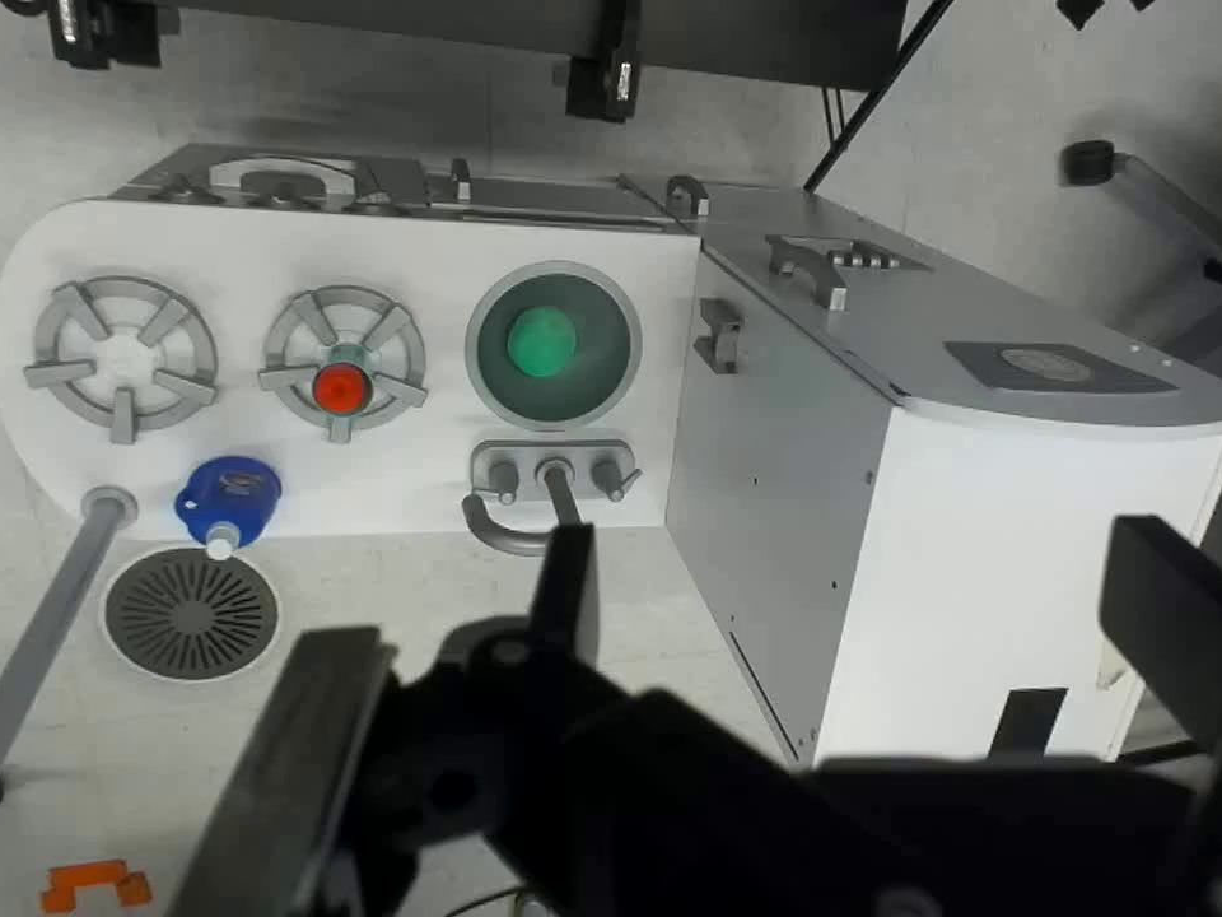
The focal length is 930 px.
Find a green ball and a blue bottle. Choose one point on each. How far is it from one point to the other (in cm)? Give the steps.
Green ball: at (542, 341), depth: about 86.0 cm
Blue bottle: at (225, 501), depth: about 79.8 cm
Difference in the image plane: about 29.8 cm
Depth difference = 86.0 - 79.8 = 6.2 cm
Straight-line distance = sqrt(difference in the image plane^2 + depth difference^2) = sqrt(29.8^2 + 6.2^2) = 30.4 cm
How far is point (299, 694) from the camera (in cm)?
10.5
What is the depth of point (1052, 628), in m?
0.626
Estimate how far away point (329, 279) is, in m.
0.791
